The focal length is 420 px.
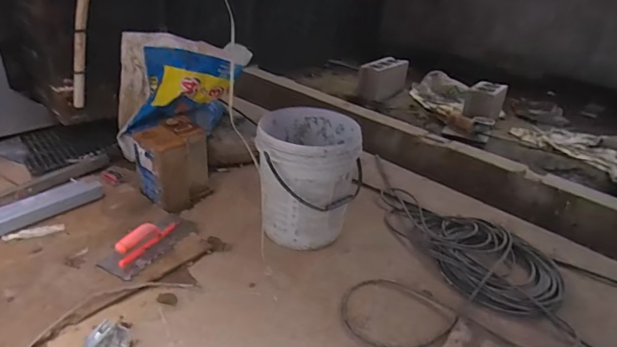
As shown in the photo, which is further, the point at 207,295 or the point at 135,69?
the point at 135,69

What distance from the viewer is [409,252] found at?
1.242 meters

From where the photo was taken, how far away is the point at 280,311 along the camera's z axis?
101.7 centimetres

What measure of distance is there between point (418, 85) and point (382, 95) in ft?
1.192

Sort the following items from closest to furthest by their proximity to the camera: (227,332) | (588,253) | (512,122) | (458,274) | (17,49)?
(227,332) → (458,274) → (588,253) → (17,49) → (512,122)

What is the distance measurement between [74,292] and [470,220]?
44.83 inches

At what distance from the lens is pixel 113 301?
100.3cm

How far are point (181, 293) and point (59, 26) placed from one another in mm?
973

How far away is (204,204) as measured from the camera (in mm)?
1410

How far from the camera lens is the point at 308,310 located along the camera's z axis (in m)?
1.025

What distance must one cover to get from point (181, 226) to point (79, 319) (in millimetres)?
370

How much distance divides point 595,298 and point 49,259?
1454 millimetres

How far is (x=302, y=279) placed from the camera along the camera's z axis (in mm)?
1114

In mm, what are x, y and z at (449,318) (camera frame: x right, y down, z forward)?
(345, 355, 1028)

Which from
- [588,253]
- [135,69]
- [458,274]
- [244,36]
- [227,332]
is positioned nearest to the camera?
[227,332]

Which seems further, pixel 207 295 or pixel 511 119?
pixel 511 119

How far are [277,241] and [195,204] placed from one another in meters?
0.359

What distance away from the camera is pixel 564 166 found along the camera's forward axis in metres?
1.747

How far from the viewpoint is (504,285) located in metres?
1.133

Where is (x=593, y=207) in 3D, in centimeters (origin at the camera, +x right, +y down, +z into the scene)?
(100.8, 12.0, 148.1)

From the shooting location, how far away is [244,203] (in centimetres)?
142.6

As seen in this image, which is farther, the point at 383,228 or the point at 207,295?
the point at 383,228

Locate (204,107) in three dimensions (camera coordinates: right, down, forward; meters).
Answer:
(-0.399, -0.254, 1.615)
